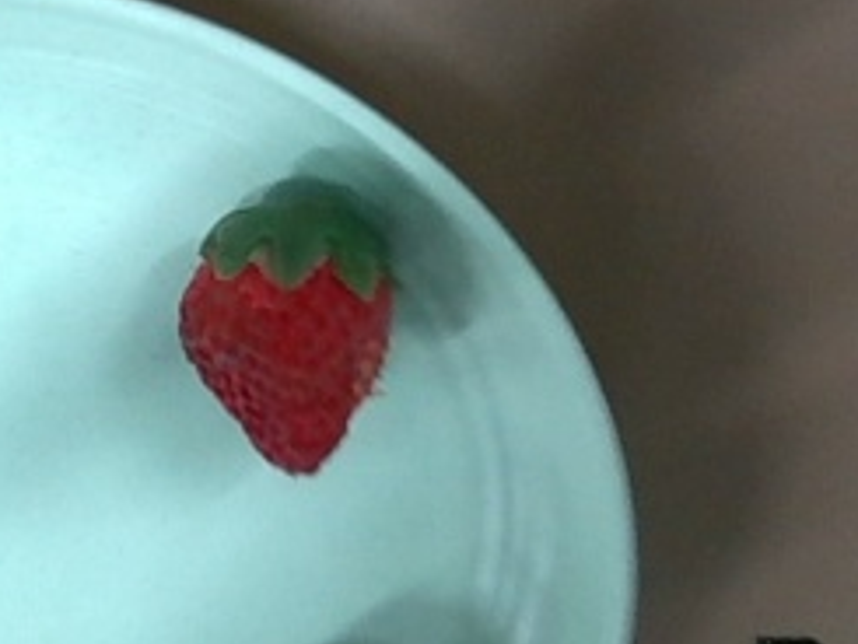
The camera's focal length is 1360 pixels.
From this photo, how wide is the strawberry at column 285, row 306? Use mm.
Maybe 32 millimetres.
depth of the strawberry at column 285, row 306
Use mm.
I'd say 192 millimetres.
